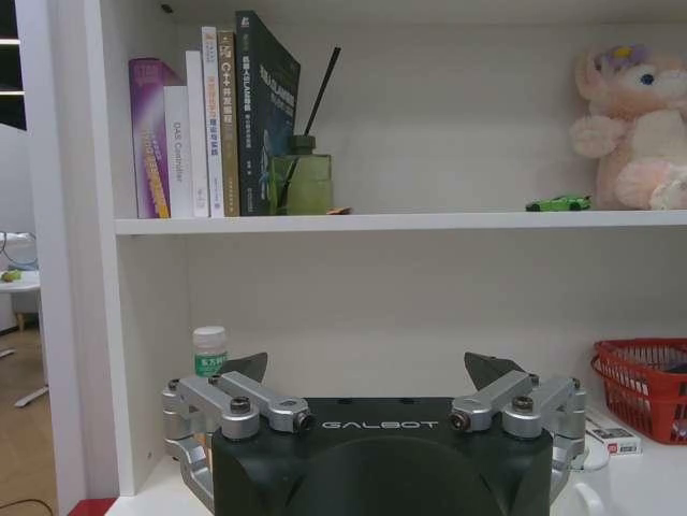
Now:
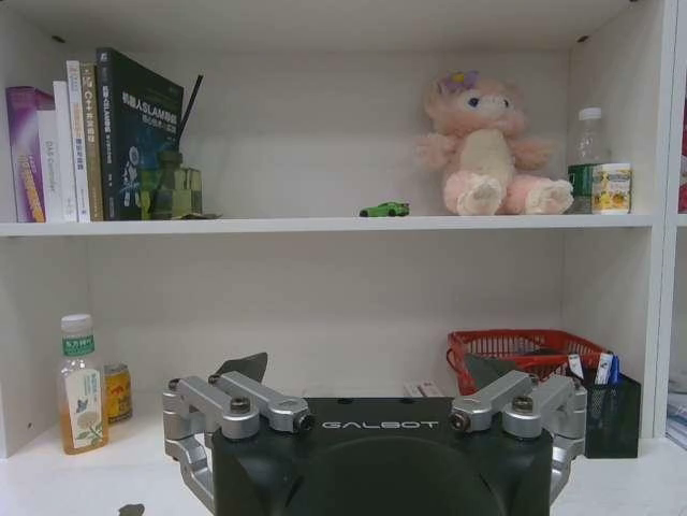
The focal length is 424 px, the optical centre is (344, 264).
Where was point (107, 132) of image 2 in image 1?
[247, 111]
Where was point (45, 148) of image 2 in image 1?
[173, 131]
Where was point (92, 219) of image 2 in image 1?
[226, 214]
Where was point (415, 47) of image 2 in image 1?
[565, 19]
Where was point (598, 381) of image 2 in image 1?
out of view
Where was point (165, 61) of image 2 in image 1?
[280, 36]
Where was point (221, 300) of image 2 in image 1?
[337, 307]
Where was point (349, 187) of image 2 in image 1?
[483, 179]
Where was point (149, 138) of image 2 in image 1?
[275, 120]
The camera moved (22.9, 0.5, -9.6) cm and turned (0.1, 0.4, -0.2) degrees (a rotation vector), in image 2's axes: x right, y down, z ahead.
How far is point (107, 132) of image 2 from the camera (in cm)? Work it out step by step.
Match in image 1: (247, 111)
Lens distortion: small
Corrected for the turn = (247, 111) rotated by (-0.1, -0.4, 0.2) degrees = (244, 111)
Parallax in x = 244 - 107 = 137 px
Pixels from centre = 244 - 344 = -100 px
Depth = (focal length · move right - pixels from centre · move ahead) / parallax = (424 · 22.9 - (-100) · (-9.6)) / 137 = (9709.6 - 960) / 137 = 8749.6 / 137 = 63.9 cm
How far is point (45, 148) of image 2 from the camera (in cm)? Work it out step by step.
Match in image 1: (173, 131)
Lens distortion: small
Corrected for the turn = (173, 131) rotated by (-0.1, -0.4, 0.2) degrees = (170, 131)
Parallax in x = 170 - 45 = 125 px
Pixels from centre = 170 - 344 = -174 px
Depth = (focal length · move right - pixels from centre · move ahead) / parallax = (424 · 22.9 - (-174) · (-9.6)) / 125 = (9709.6 - 1670.4) / 125 = 8039.2 / 125 = 64.3 cm
